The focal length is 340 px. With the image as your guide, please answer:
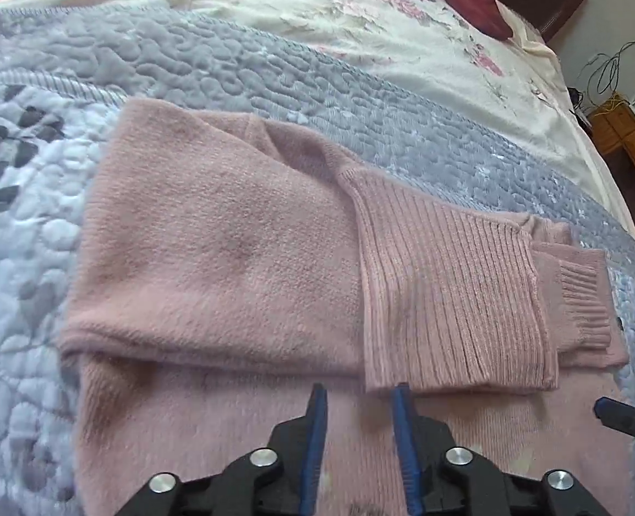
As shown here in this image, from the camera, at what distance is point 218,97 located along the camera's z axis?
247 millimetres

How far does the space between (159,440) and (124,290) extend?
0.067 m

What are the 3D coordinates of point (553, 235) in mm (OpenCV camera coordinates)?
(259, -35, 310)

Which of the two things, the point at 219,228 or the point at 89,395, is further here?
the point at 219,228

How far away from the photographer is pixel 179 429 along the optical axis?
0.118 metres

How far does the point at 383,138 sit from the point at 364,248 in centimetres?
16.4

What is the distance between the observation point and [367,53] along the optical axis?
37.2 cm

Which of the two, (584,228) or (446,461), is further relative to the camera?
(584,228)

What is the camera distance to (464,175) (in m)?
0.333

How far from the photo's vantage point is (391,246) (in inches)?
7.87

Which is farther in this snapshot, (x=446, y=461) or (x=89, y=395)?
(x=89, y=395)

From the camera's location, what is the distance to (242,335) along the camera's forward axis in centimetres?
14.4

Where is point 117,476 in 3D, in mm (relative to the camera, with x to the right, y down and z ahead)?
(-83, 80, 95)

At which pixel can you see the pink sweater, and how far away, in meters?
[228, 262], 0.164 meters

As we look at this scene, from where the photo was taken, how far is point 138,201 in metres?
0.156

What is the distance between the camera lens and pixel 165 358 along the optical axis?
127mm

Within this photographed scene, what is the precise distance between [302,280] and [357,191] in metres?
0.076

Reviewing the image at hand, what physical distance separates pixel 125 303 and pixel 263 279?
69 millimetres
